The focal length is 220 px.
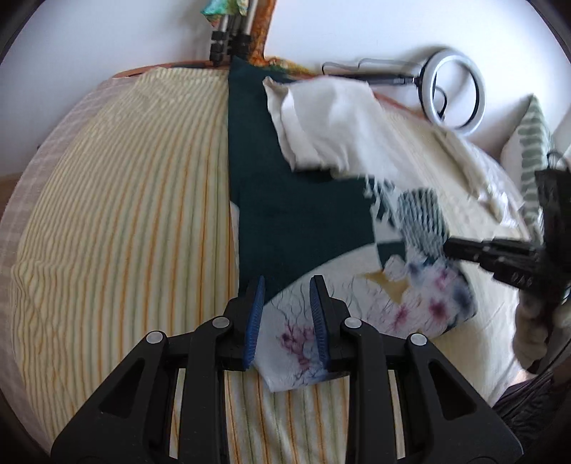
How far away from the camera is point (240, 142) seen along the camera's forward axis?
0.625ft

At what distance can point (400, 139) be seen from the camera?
293mm

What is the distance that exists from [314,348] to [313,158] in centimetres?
14.3

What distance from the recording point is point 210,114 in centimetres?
21.7

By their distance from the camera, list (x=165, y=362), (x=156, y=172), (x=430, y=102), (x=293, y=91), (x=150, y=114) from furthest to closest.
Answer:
(x=430, y=102)
(x=293, y=91)
(x=150, y=114)
(x=156, y=172)
(x=165, y=362)

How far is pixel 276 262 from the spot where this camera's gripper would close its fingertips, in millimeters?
13

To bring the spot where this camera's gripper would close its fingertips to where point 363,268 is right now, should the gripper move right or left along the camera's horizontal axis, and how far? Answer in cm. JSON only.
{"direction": "right", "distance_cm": 5.4}

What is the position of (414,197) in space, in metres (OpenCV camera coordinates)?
(0.131, -0.028, 0.194)

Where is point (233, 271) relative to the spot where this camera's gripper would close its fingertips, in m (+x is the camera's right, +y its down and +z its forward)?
(-0.031, -0.006, 0.001)

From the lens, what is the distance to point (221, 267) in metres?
0.13

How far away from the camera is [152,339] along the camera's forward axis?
6.6 centimetres

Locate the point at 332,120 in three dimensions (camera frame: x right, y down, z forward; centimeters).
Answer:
(5.5, -12.3, 23.2)

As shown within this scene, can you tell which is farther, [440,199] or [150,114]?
[440,199]

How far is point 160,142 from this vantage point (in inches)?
7.08

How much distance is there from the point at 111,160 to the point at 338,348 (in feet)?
0.77

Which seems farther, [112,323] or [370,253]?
[370,253]

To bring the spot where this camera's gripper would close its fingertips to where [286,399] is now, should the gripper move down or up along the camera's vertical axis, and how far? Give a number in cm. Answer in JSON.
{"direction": "down", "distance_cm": 6.4}

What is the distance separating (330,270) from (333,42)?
0.46 m

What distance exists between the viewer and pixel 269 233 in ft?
0.47

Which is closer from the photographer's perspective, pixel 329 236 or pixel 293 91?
pixel 329 236

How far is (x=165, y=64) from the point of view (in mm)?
320

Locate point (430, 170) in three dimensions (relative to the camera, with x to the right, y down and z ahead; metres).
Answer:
(0.218, -0.081, 0.268)

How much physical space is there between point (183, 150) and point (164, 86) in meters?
0.17

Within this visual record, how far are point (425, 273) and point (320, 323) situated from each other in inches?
4.68

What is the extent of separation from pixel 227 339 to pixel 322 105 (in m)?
0.28

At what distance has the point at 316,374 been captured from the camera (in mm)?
104

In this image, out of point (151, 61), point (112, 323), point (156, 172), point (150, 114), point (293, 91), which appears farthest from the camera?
point (151, 61)
